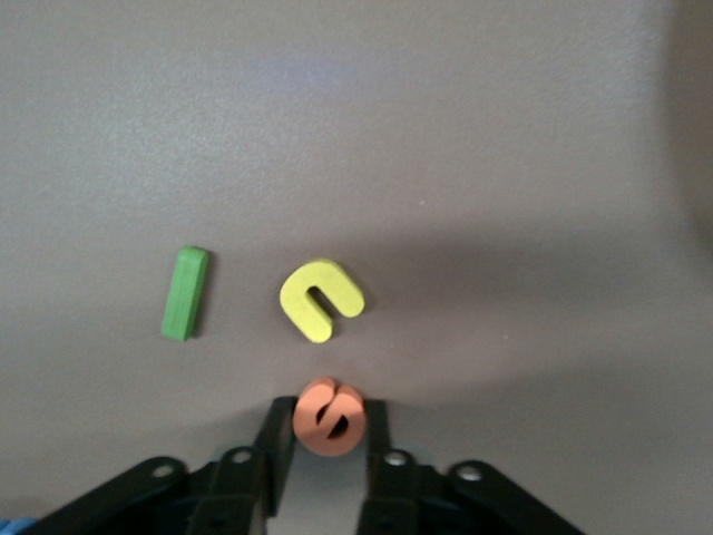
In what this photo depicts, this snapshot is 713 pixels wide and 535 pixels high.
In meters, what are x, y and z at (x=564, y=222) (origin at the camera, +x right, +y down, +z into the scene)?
(0.069, -0.016, 0.144)

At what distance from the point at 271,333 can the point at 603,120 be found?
0.433 feet

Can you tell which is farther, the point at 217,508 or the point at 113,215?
the point at 113,215

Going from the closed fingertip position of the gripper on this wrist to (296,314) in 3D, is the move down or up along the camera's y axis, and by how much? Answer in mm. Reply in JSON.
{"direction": "up", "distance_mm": 45}

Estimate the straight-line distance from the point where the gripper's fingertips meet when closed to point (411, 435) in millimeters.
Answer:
31

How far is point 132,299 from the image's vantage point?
152 millimetres

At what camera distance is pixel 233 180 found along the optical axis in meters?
0.144

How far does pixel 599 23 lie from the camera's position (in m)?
0.134

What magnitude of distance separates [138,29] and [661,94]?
17.0 centimetres

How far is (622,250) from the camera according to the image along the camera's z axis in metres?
0.145

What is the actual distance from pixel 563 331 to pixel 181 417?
0.141m

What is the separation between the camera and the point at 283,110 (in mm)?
141

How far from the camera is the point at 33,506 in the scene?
165 millimetres

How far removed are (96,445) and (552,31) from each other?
21.5 centimetres

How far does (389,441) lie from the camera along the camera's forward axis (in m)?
0.127

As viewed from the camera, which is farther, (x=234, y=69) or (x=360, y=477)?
(x=360, y=477)

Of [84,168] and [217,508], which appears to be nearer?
[217,508]

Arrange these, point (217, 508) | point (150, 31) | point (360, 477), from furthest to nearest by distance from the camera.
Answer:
point (360, 477) → point (150, 31) → point (217, 508)

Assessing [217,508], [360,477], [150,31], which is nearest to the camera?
[217,508]

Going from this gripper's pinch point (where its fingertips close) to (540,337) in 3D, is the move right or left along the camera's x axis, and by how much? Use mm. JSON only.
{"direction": "right", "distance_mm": 74}

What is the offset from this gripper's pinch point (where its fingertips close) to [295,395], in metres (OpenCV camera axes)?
(-0.012, -0.014, -0.008)

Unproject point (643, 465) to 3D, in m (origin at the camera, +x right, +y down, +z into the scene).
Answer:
(0.104, 0.072, 0.157)

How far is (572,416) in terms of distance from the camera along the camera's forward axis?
155mm

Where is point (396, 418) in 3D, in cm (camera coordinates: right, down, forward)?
(1.3, 5.4, 15.6)

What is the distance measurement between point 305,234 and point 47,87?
0.098 metres

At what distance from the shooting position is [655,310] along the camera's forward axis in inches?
5.84
